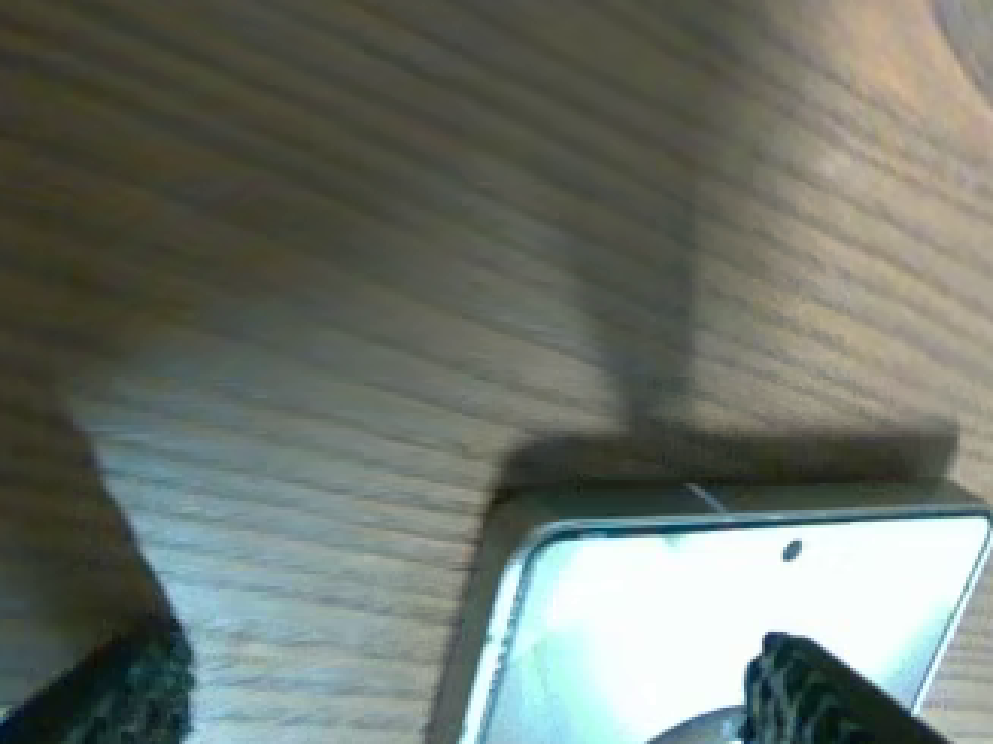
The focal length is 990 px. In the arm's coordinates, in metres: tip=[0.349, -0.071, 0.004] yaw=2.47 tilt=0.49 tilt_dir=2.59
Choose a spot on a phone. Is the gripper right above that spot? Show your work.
Phone: pixel (633, 587)
Where the gripper would land: (398, 605)
Offset right in the picture ≈ 0.024 m
Offset up in the picture ≈ 0.000 m
Picture right, in the arm's axes = (cos(yaw), sin(yaw)) = (cos(2.47), sin(2.47)) = (-0.783, 0.622)
Picture up, in the arm's axes = (-sin(yaw), cos(yaw)) = (-0.622, -0.783)
Move = offset right × picture right + offset up × picture up = 0.024 × (-0.783, 0.622) + 0.000 × (-0.622, -0.783) = (-0.019, 0.015) m
New position = tip + move = (0.349, -0.071) + (-0.019, 0.015) = (0.330, -0.056) m
Distance to move = √((-0.019)² + 0.015²) = 0.024 m
Lined up (within 0.02 m)? 0.024 ≥ 0.02, so no
